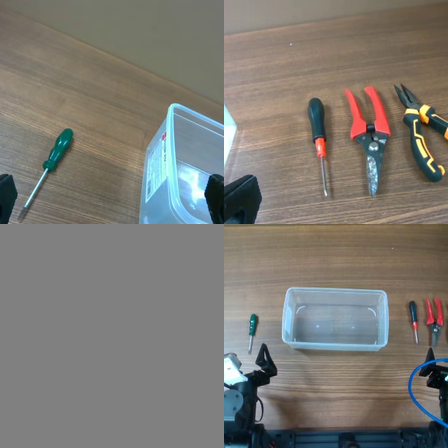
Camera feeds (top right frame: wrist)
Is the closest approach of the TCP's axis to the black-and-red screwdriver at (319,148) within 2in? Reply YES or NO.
NO
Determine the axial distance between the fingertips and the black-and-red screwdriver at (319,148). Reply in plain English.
6.0in ahead.
